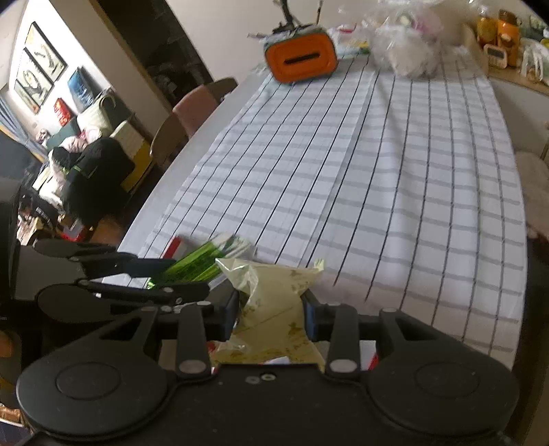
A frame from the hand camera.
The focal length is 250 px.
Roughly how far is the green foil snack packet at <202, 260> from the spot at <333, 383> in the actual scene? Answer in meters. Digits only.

0.204

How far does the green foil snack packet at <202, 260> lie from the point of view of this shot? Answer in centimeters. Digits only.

23.8

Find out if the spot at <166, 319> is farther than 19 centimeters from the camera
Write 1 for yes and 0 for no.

0

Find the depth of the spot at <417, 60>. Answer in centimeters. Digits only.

44.0

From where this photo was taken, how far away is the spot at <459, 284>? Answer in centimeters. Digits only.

25.6

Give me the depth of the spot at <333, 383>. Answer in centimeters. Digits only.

5.1

